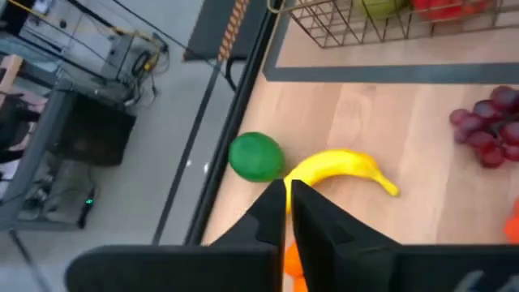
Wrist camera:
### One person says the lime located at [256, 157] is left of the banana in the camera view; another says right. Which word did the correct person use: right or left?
left

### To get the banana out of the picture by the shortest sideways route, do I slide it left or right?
right

